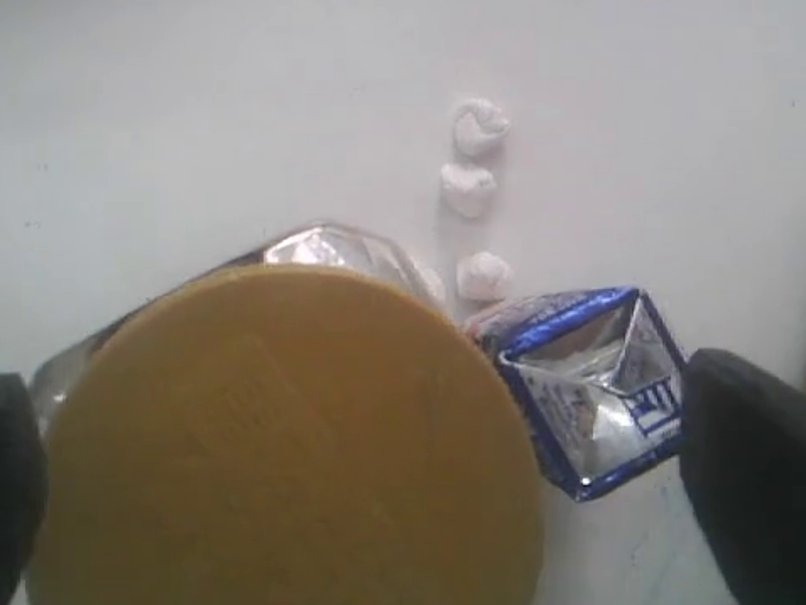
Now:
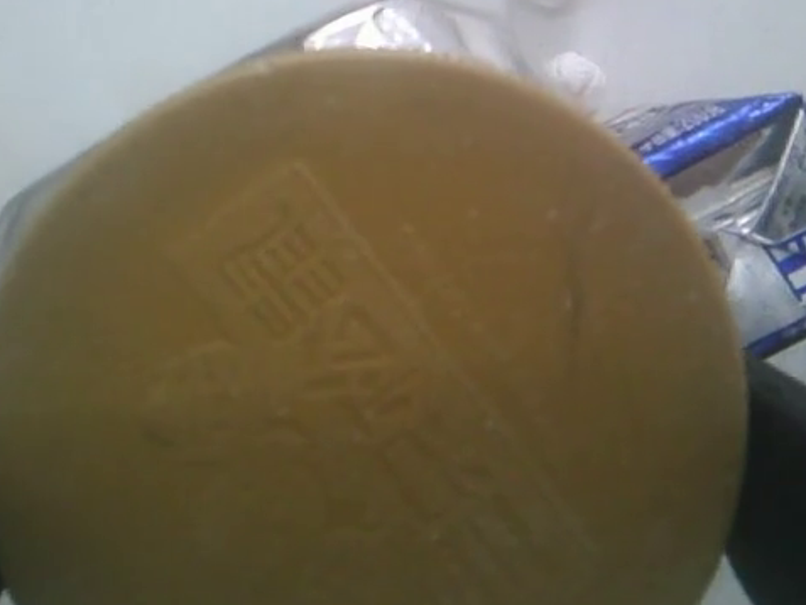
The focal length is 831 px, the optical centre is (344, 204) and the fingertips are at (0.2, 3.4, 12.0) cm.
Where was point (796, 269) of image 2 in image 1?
[643, 414]
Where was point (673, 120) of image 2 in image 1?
[553, 303]
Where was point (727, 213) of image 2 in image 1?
[592, 371]
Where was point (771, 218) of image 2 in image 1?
[622, 376]
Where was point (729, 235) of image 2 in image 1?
[594, 387]
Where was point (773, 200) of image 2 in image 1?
[623, 362]
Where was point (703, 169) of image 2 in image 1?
[572, 338]
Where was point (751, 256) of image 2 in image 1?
[610, 403]
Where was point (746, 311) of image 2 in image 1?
[608, 445]
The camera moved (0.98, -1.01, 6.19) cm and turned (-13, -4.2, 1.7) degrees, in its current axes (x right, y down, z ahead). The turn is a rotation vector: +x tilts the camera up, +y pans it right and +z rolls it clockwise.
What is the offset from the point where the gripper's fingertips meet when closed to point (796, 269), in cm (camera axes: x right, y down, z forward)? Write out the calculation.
Match in image 1: (643, 414)
Lens distortion: small
Without the rotation = (643, 414) rotated by (13, 4.2, -1.7) degrees = (707, 215)
Shift in x = 707 − 796 = -89 px
Pixels from centre = 707 − 344 = 363 px
Depth = (focal length × move right − pixels from centre × move ahead) ÷ shift = (831 × 0.98 − 363 × 6.19) ÷ (-89) = (814.38 − 2246.97) ÷ (-89) = -1432.59 ÷ (-89) = 16.1 cm
Right of the camera = (x − centre x) × depth ÷ focal length = (796 − 344) × 16.1 ÷ 831 = 8.8 cm
Down from the camera = (y − centre y) × depth ÷ focal length = (269 − 204) × 16.1 ÷ 831 = 1.3 cm
Offset = (right, down, depth) − fingertips = (8.8, 1.3, 16.1) − (0.2, 3.4, 12.0) = (8.6, -2.1, 4.1) cm
Would closing now pinch that exact spot? no
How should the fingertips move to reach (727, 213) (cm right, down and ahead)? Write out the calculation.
Match in image 1: (592, 371)
Lens distortion: small
Without the rotation = (592, 371) rotated by (13, 4.2, -1.7) degrees = (657, 174)
Shift in x = 657 − 727 = -70 px
Pixels from centre = 657 − 344 = 313 px
Depth = (focal length × move right − pixels from centre × move ahead) ÷ shift = (831 × 0.98 − 313 × 6.19) ÷ (-70) = (814.38 − 1937.47) ÷ (-70) = -1123.09 ÷ (-70) = 16.0 cm
Right of the camera = (x − centre x) × depth ÷ focal length = (727 − 344) × 16.0 ÷ 831 = 7.4 cm
Down from the camera = (y − centre y) × depth ÷ focal length = (213 − 204) × 16.0 ÷ 831 = 0.2 cm
Offset = (right, down, depth) − fingertips = (7.4, 0.2, 16.0) − (0.2, 3.4, 12.0) = (7.2, -3.2, 4.0) cm
Would closing now pinch that exact spot? no
